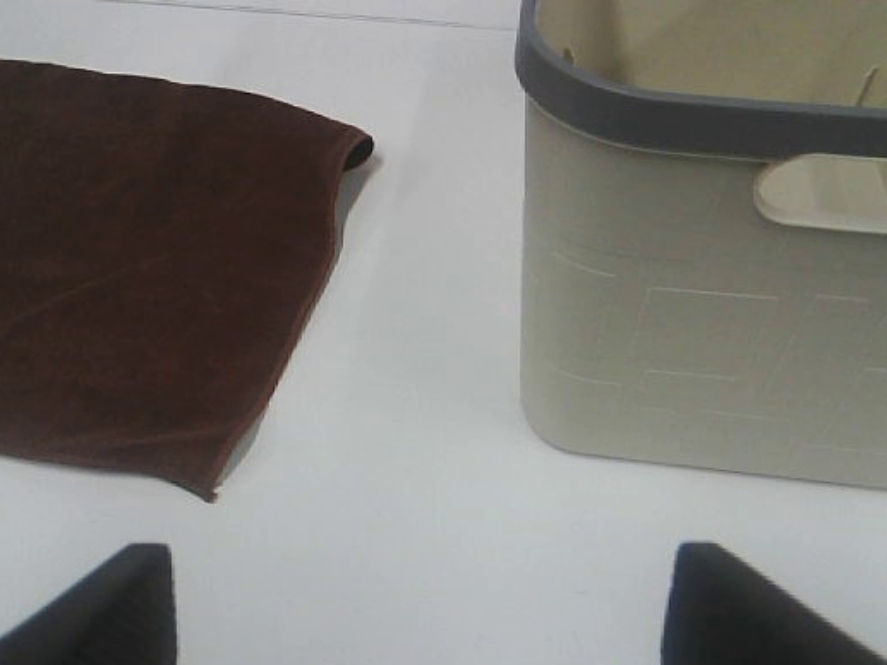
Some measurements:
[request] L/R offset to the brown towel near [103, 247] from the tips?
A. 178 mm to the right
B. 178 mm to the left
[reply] B
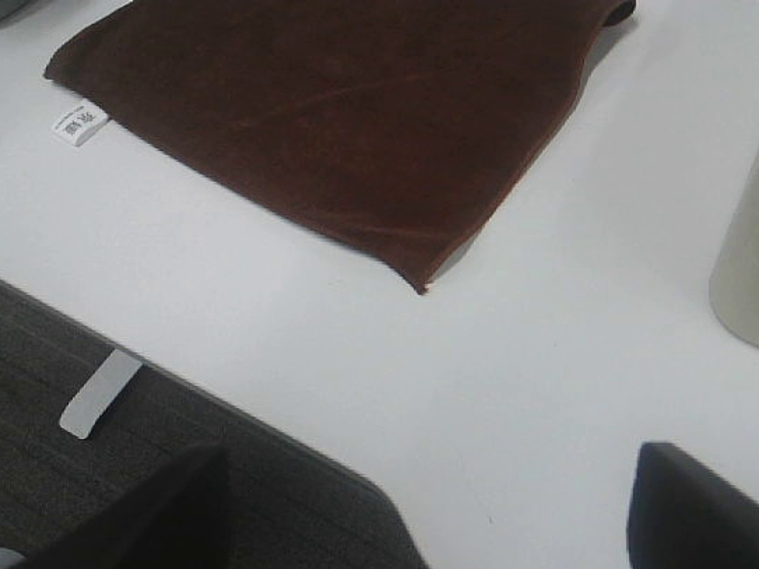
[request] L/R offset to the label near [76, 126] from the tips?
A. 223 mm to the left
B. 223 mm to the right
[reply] A
